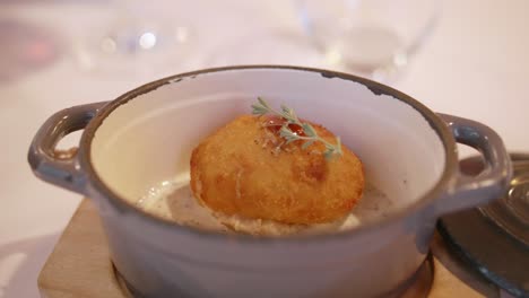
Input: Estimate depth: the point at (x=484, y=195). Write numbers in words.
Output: Ten inches
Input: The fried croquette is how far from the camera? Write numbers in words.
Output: Eleven inches
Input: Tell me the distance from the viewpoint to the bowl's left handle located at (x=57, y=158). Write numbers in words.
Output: Eleven inches
